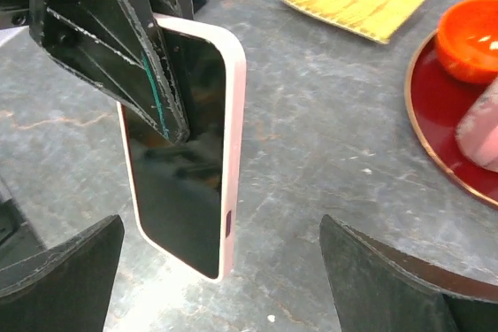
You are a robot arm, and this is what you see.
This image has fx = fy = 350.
In the pointing direction, the distance still to close between the jaws and the red tray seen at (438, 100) is 10 inches.
In this image, the phone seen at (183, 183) sits on the gripper's left.
To reach the red tray, the hand has to go right.
